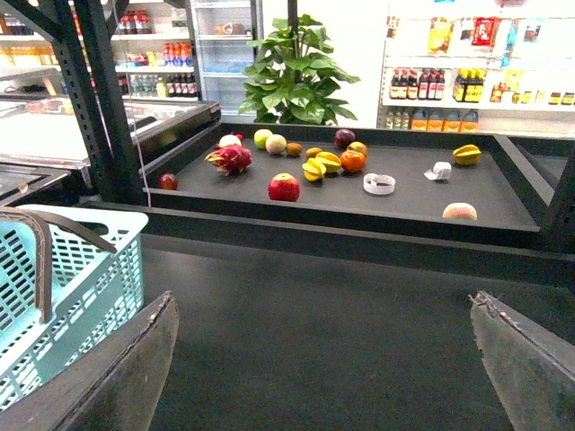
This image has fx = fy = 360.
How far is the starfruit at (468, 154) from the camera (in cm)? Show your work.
Real span ≈ 9.2 cm
Edges: (453, 154), (480, 154)
Apparent span = 480 − 453 = 27 px
Depth = focal length × real span ÷ apparent span = 360 × 9.2 ÷ 27 = 122.7 cm
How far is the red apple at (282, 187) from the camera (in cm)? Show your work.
Real span ≈ 9.4 cm
Edges: (268, 187), (299, 187)
Apparent span = 299 − 268 = 31 px
Depth = focal length × real span ÷ apparent span = 360 × 9.4 ÷ 31 = 109.2 cm
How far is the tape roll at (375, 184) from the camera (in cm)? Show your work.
Real span ≈ 9.6 cm
Edges: (364, 182), (394, 186)
Apparent span = √((394 − 364)² + (186 − 182)²) = 30 px
Depth = focal length × real span ÷ apparent span = 360 × 9.6 ÷ 30 = 115.2 cm
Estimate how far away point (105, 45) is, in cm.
78.4
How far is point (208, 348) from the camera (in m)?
0.615
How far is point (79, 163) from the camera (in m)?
1.012
